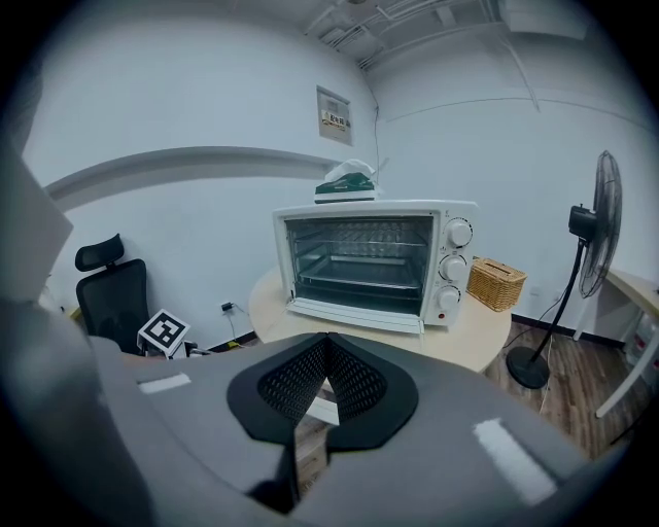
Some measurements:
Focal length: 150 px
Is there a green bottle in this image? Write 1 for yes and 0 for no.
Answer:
0
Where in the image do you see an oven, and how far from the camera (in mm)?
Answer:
(370,257), 531 mm
